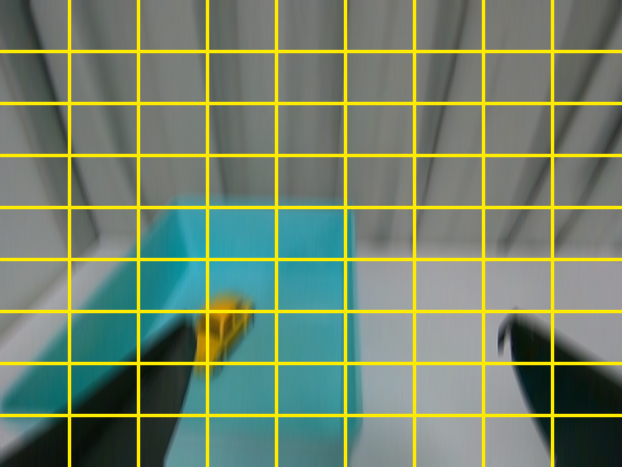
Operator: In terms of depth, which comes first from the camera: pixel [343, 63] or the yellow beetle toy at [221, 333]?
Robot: The yellow beetle toy at [221, 333] is nearer the lens.
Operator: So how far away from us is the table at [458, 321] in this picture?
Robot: Maybe 0.471 meters.
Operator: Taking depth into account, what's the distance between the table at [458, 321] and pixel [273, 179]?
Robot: About 0.296 meters.
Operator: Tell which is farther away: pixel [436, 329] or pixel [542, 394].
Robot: The farther one is pixel [436, 329].
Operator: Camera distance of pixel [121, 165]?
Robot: It's roughly 0.516 meters from the lens.
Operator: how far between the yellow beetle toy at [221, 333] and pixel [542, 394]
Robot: Best guess: 0.329 meters.
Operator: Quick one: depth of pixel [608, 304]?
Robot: It's about 0.502 meters away.
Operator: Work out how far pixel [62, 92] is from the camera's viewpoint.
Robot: Looks like 0.457 meters.
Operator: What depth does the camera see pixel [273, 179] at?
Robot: Close to 0.522 meters.
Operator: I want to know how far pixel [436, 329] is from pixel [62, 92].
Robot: approx 0.527 meters
